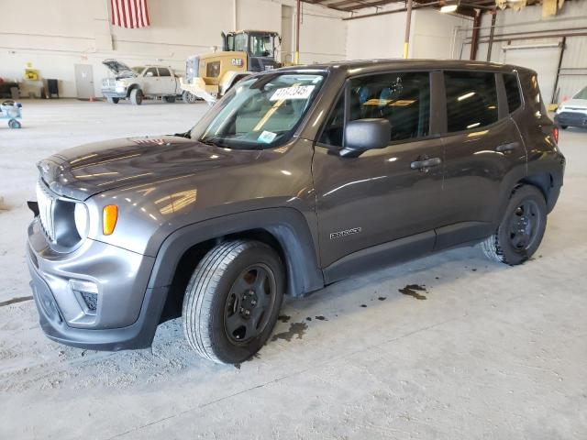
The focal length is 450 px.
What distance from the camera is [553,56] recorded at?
885 inches

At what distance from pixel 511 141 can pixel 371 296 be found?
153 cm

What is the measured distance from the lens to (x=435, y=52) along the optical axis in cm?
2752

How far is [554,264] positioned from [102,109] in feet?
57.1

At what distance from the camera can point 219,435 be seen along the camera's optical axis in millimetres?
1852

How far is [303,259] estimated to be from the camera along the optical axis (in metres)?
2.36

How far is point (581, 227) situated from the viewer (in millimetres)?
4594

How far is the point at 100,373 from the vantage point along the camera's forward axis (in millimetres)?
2238

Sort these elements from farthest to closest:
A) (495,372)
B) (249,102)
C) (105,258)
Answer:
(249,102)
(495,372)
(105,258)

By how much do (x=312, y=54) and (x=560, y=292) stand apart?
95.4ft

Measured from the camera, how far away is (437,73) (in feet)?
9.57

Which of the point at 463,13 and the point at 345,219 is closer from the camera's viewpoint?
the point at 345,219

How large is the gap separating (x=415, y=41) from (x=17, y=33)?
70.4ft

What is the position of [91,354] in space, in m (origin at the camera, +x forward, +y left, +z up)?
(2.39, 1.08, -0.72)

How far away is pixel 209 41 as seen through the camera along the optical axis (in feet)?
86.4

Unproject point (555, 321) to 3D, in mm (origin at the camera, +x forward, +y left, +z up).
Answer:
(2771, -1625, -629)

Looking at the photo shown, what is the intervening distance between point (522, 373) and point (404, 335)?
0.63m

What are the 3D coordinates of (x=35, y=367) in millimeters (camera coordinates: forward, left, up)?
(2270, 1312, -748)

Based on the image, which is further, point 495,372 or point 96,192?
point 495,372

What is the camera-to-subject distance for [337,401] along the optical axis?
205 centimetres

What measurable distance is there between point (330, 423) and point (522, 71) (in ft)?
9.99

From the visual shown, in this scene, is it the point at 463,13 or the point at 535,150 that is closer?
the point at 535,150

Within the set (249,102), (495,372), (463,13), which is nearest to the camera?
(495,372)
